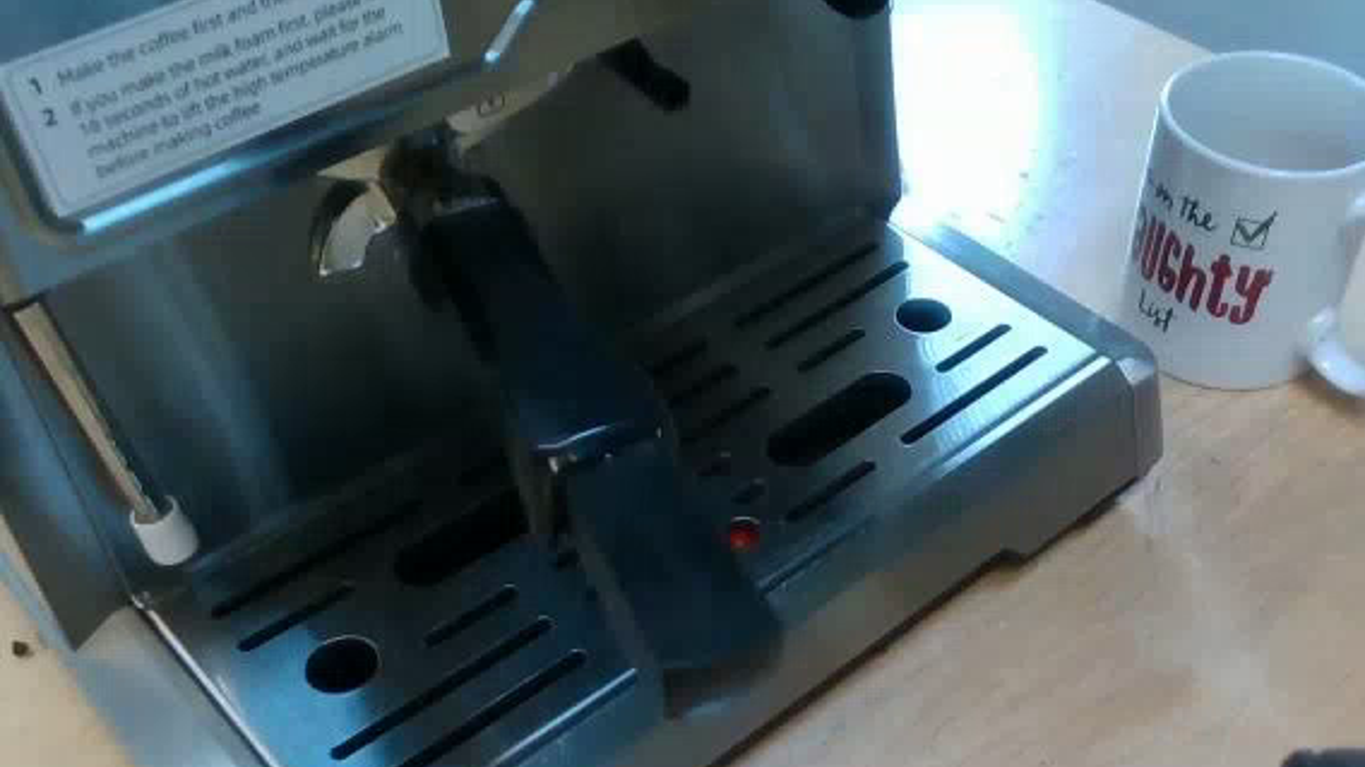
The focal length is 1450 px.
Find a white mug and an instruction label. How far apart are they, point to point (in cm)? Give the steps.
White mug: pixel (1267, 220), depth ≈ 48.8 cm
Instruction label: pixel (229, 58), depth ≈ 22.2 cm
Gap across the image ≈ 24.6 cm
Depth gap = 48.8 - 22.2 = 26.6 cm
Distance = √(gap across the image² + depth gap²) = √(24.6² + 26.6²) = 36.2 cm
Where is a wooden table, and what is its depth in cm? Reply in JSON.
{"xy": [1154, 732], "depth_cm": 44.3}
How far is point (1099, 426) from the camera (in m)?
0.469
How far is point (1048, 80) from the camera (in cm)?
69.8
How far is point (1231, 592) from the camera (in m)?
0.480
